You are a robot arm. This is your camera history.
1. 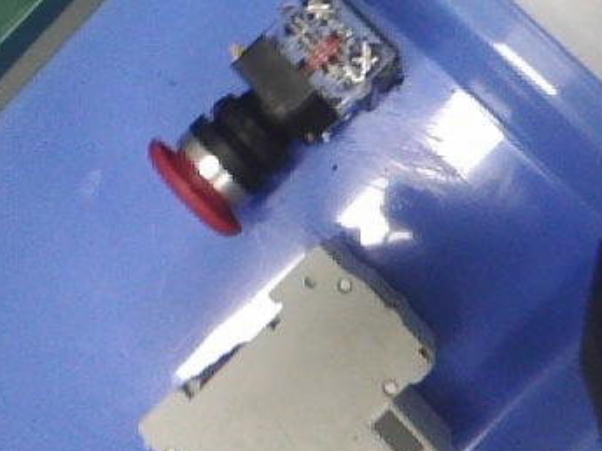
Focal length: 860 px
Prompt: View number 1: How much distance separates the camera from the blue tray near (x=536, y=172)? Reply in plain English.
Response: Along the camera's viewing axis, the blue tray near (x=536, y=172) is 10.4 inches out.

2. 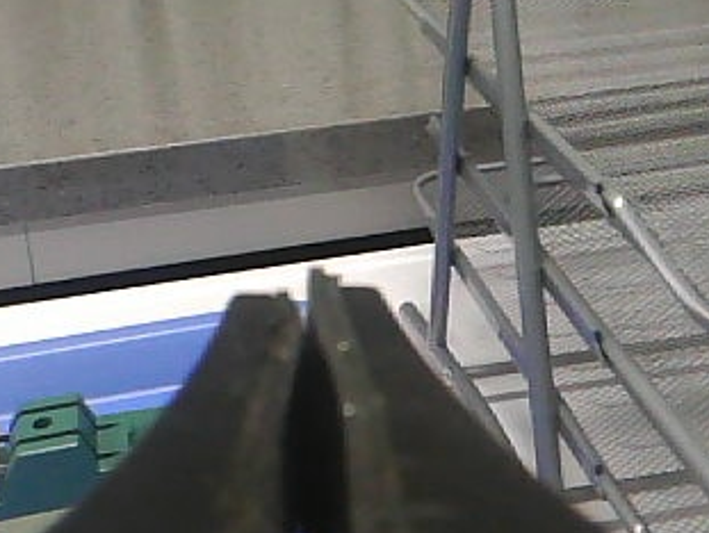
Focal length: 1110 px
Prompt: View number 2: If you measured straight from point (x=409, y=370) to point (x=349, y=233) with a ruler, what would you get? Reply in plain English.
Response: A string stretched from point (x=409, y=370) to point (x=349, y=233) would measure 25.8 inches.

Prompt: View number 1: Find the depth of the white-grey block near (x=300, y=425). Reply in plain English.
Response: Measured from the camera, the white-grey block near (x=300, y=425) is 9.6 inches away.

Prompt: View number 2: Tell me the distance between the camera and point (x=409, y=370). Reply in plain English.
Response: Along the camera's viewing axis, point (x=409, y=370) is 4.0 inches out.

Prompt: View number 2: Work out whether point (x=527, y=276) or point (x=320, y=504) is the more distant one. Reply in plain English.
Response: When point (x=527, y=276) and point (x=320, y=504) are compared by camera distance, the farther is point (x=527, y=276).

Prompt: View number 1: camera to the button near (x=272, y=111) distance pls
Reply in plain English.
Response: The distance from the camera to the button near (x=272, y=111) comes out to 9.8 inches.

